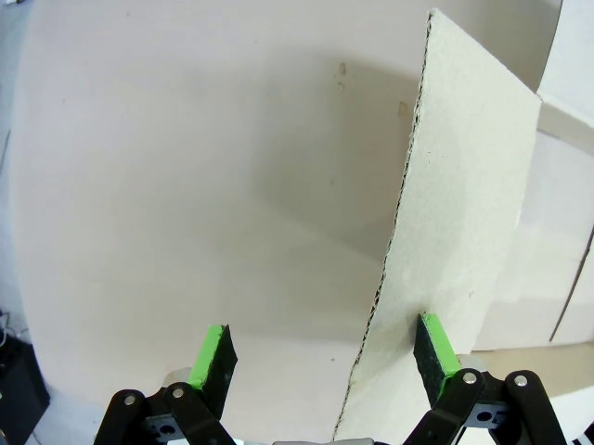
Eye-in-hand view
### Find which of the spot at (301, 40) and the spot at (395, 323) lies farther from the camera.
The spot at (301, 40)

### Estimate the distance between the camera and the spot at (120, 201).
26.9 centimeters

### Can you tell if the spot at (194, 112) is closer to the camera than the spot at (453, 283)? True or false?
False

